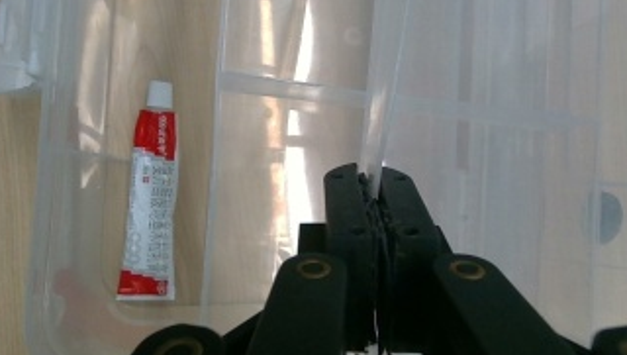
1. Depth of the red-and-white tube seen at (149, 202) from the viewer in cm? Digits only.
26.1
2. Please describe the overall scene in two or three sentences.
A black gripper extends from the bottom of the view over a clear plastic container with divided compartments. A small red-and-white tube with a white cap lies to the left of the gripper. A wood-grain surface is visible beneath the transparent plastic.
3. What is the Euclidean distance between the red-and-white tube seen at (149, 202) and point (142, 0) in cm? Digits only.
12.6
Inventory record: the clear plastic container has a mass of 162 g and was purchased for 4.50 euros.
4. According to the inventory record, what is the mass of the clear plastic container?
162 g
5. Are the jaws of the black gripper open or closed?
Closed or nearly closed
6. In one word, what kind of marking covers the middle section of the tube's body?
Text
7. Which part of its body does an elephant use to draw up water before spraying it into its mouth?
Its trunk
